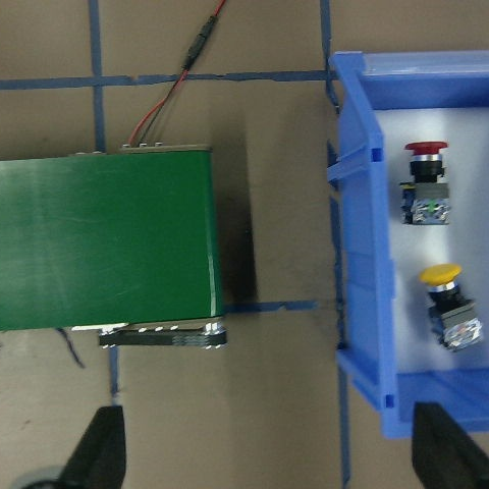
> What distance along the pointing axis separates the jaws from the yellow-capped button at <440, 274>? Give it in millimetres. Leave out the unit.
285
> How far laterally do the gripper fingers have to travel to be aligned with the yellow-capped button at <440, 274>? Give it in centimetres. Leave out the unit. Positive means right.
18.3
